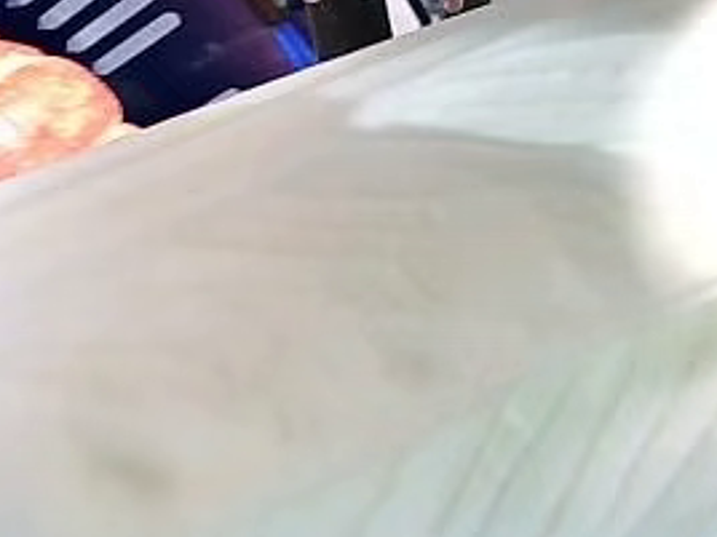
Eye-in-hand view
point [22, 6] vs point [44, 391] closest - Point [44, 391]
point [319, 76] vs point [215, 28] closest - Point [319, 76]
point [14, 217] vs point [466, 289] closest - Point [466, 289]
